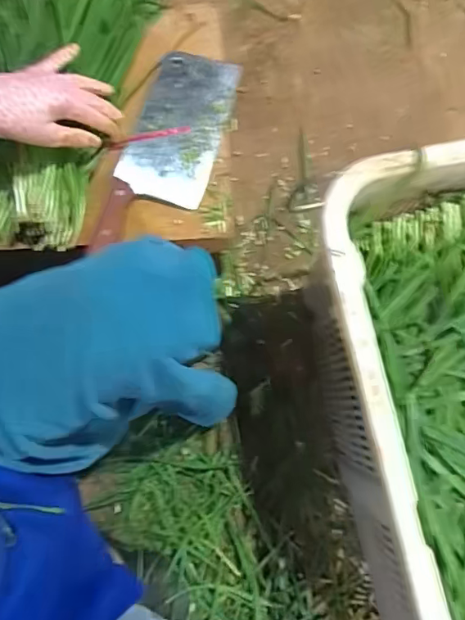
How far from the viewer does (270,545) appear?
2.530 ft

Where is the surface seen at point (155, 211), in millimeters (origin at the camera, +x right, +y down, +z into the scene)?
(-86, -110, 557)

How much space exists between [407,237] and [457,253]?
0.180ft

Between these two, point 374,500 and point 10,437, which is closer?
point 10,437

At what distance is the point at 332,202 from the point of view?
505 mm

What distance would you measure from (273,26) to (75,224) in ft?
2.066

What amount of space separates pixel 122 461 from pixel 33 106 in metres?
0.540

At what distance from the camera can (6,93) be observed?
0.441 metres

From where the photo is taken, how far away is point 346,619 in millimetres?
770

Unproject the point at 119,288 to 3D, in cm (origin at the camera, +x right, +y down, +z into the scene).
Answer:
(-9.1, -1.8, 40.5)

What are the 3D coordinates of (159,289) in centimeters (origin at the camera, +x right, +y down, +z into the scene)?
(-5.8, -1.7, 40.0)

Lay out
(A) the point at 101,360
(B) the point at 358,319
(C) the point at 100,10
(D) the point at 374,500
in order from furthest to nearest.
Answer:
(D) the point at 374,500
(C) the point at 100,10
(B) the point at 358,319
(A) the point at 101,360

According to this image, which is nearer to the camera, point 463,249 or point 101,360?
point 101,360

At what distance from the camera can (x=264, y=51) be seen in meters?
0.913

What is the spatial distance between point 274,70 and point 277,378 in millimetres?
553

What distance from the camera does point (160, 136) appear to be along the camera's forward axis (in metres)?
0.566

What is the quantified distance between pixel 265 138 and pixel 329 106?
0.432ft

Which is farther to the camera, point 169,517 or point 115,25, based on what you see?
point 169,517

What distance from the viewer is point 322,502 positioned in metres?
0.792

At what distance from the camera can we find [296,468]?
0.797 m

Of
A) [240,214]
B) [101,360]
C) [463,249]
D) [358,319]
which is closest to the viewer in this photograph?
[101,360]

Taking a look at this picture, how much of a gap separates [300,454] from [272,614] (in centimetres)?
21.6

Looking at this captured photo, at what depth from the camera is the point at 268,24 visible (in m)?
0.920
